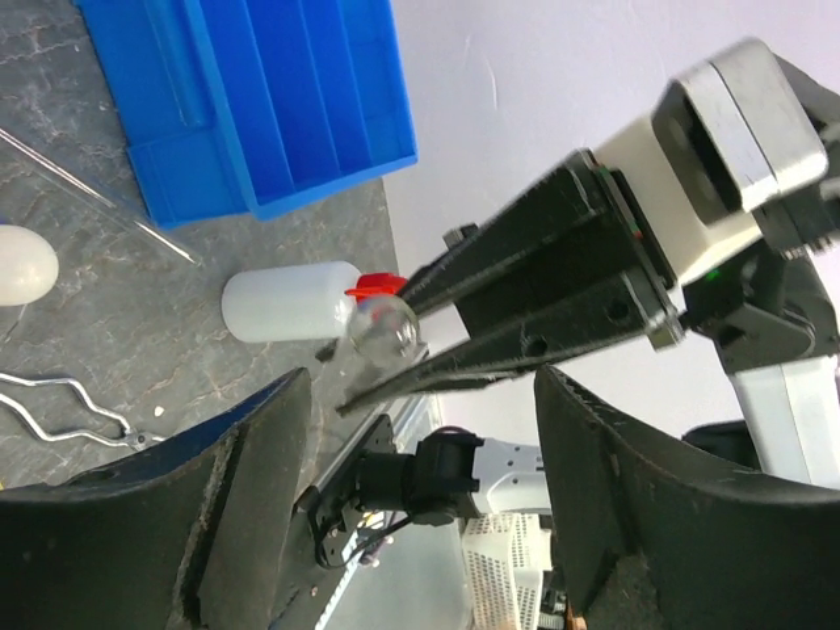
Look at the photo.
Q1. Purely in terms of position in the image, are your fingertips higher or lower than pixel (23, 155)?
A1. lower

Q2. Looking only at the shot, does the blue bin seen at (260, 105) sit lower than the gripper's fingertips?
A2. no

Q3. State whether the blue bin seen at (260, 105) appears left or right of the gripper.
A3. left

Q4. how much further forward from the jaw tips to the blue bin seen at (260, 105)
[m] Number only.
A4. 0.285

